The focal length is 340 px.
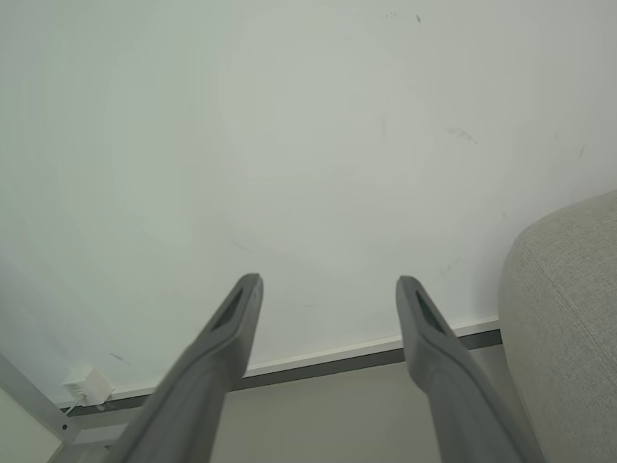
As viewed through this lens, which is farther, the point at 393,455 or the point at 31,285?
the point at 31,285

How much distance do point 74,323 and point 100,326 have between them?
72mm

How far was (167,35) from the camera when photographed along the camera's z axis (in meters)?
0.533

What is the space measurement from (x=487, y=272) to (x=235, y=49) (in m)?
0.555

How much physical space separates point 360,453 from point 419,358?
623 mm

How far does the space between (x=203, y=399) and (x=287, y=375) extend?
2.649ft

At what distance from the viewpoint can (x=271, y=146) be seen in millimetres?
576

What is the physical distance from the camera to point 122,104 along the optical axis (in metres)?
0.591

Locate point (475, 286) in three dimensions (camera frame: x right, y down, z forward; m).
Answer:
(0.313, 0.103, 0.617)

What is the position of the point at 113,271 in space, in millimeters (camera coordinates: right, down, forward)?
(-424, 88, 756)

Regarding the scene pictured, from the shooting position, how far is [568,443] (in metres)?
0.252

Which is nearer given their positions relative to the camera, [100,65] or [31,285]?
[100,65]

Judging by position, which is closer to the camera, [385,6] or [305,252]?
[385,6]

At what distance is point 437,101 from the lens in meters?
0.499

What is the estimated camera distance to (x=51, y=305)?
0.843 meters

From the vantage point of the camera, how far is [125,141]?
0.618 meters

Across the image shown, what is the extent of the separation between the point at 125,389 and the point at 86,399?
0.318 feet

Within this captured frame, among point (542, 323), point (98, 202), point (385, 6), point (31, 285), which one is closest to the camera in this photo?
point (542, 323)

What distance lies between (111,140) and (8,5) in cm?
23.6

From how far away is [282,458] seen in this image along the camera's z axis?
636 millimetres

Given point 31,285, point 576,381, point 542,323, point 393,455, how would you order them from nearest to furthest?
point 576,381 < point 542,323 < point 393,455 < point 31,285

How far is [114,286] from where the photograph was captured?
77.5 cm

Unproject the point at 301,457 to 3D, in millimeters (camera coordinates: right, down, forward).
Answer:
(-17, 439, 622)
